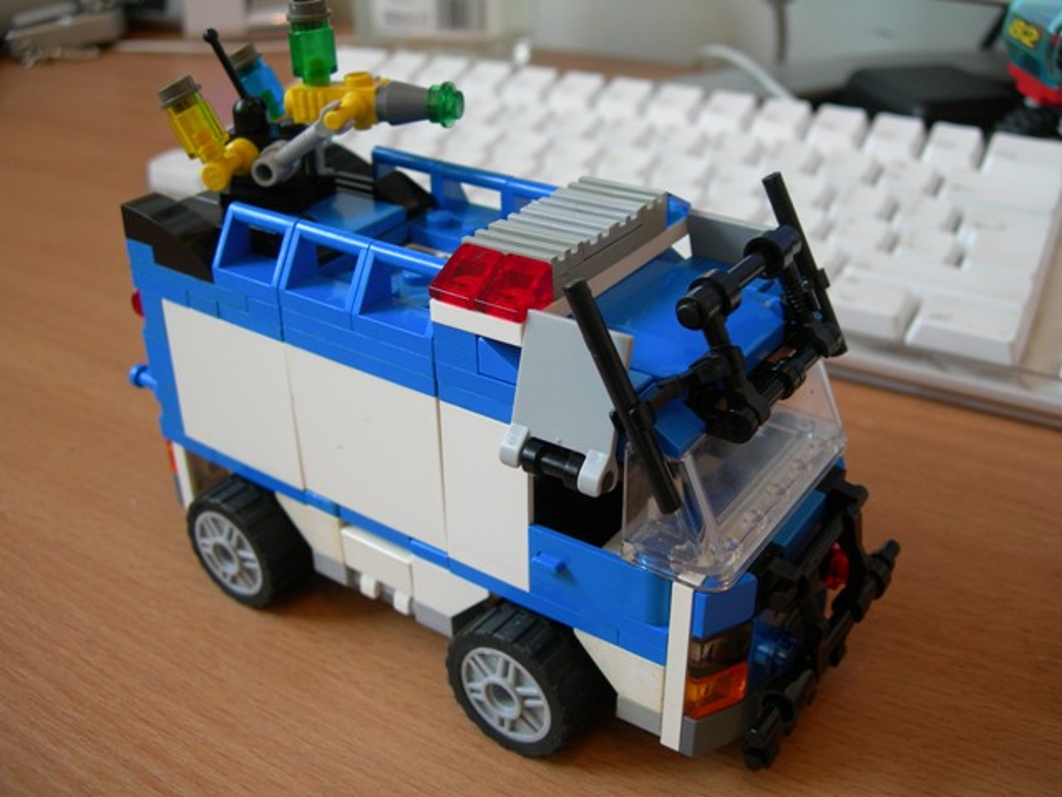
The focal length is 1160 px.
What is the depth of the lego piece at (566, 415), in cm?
15.6
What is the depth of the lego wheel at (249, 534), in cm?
22.1
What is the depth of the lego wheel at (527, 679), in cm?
18.8
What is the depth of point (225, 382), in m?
0.203
